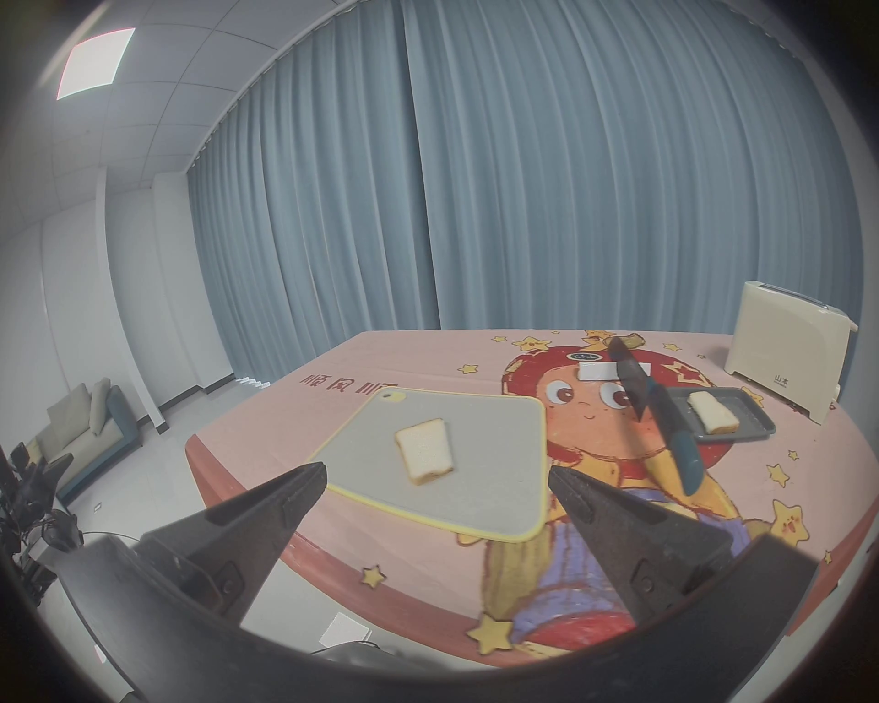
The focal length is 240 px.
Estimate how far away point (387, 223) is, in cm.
109.2
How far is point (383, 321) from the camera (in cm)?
135.3
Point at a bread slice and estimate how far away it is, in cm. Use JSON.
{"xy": [425, 450], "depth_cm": 24.2}
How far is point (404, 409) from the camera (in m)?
0.331
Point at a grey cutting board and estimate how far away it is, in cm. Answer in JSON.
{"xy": [492, 496], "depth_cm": 18.6}
